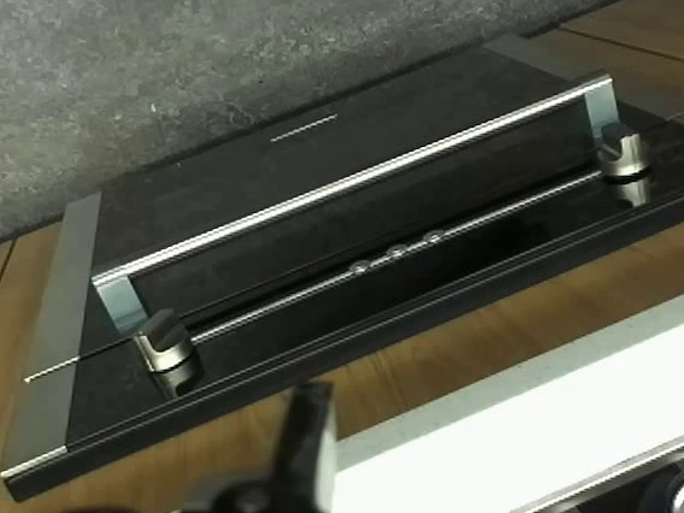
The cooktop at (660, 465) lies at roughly 19in from the camera.
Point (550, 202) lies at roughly 27in from the camera.
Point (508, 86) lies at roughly 34in from the camera.
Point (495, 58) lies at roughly 40in from the camera.
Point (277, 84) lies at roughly 50in from the camera.
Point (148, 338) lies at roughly 25in from the camera.
